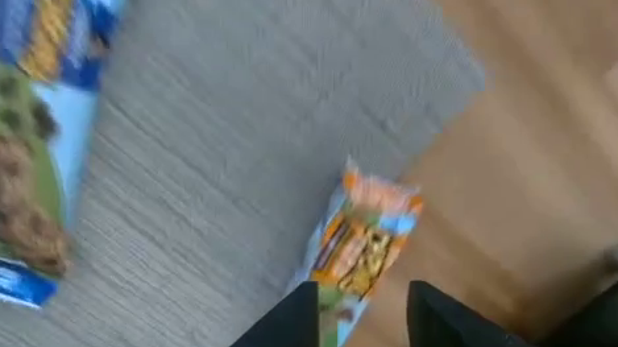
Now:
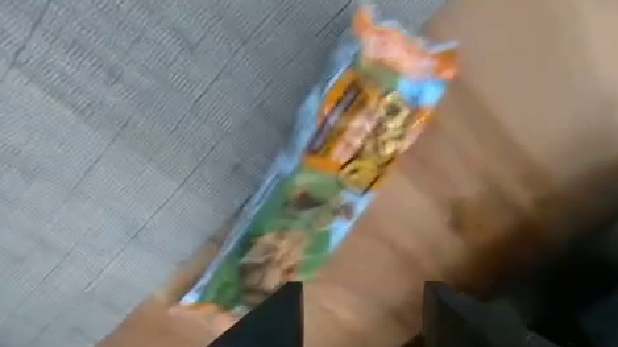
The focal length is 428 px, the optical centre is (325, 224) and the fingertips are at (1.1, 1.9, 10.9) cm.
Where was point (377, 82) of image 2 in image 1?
[361, 219]
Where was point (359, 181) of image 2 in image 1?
[355, 290]
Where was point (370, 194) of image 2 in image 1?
[366, 301]
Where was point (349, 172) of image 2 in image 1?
[347, 284]
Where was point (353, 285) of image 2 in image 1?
out of view
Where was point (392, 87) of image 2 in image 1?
[373, 222]
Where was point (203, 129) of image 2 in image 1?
[240, 254]
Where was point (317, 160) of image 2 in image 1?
[321, 275]
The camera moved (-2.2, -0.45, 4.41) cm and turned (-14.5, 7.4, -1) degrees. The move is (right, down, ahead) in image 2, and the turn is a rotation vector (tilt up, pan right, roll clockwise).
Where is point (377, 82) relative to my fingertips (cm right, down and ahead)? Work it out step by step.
Same point in image 1: (361, 219)
Lens distortion: small
With the camera's turn undone = (361, 219) rotated by (14.5, -7.4, 1) degrees = (307, 108)
Disparity in x = 307 - 377 = -70 px
Pixels from centre = 307 - 325 = -18 px
Depth = (focal length * move right - pixels from centre * move ahead) / disparity = (428 * (-2.2) - (-18) * 4.41) / (-70) = (-941.6 - (-79.38)) / (-70) = -862.22 / (-70) = 12.3 cm
Right of the camera = (x - centre x) * depth / focal length = (377 - 325) * 12.3 / 428 = 1.5 cm
Down from the camera = (y - centre y) * depth / focal length = (82 - 224) * 12.3 / 428 = -4.1 cm
From the fingertips = (right, down, depth) - fingertips = (1.5, -4.1, 12.3) - (1.1, 1.9, 10.9) = (0.4, -6.0, 1.4) cm
Between the fingers? no
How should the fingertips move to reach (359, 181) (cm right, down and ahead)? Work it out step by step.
Same point in image 1: (355, 290)
Lens distortion: small
With the camera's turn undone = (355, 290) rotated by (14.5, -7.4, 1) degrees = (299, 181)
Disparity in x = 299 - 359 = -60 px
Pixels from centre = 299 - 325 = -26 px
Depth = (focal length * move right - pixels from centre * move ahead) / disparity = (428 * (-2.2) - (-26) * 4.41) / (-60) = (-941.6 - (-114.66)) / (-60) = -826.94 / (-60) = 13.8 cm
Right of the camera = (x - centre x) * depth / focal length = (359 - 325) * 13.8 / 428 = 1.1 cm
Down from the camera = (y - centre y) * depth / focal length = (181 - 224) * 13.8 / 428 = -1.4 cm
From the fingertips = (right, down, depth) - fingertips = (1.1, -1.4, 13.8) - (1.1, 1.9, 10.9) = (0.0, -3.3, 2.9) cm
Between the fingers? no
